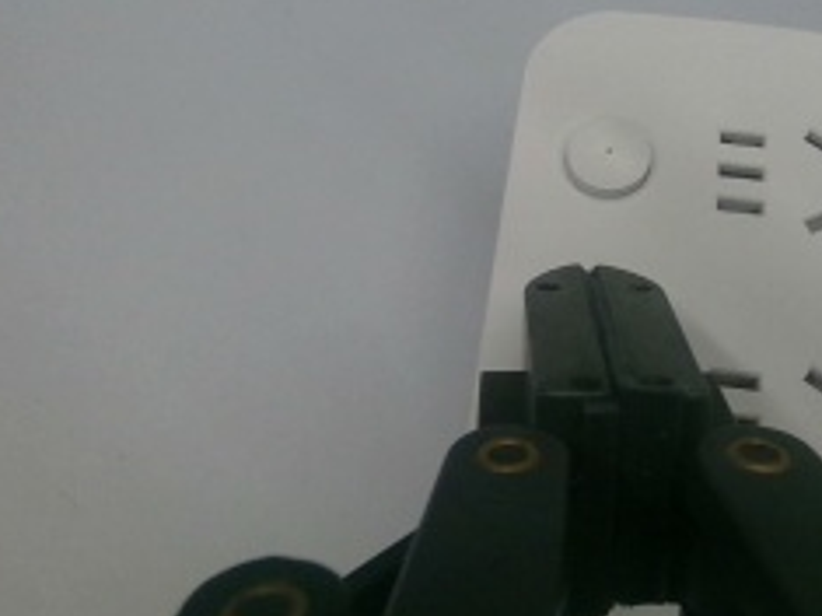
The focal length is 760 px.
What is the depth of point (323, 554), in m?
0.135
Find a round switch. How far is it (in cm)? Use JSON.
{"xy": [606, 148], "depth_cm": 12.5}
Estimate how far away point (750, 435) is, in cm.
7.3
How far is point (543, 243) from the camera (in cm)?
12.1
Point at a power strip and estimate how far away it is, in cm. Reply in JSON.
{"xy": [711, 169], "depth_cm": 12.5}
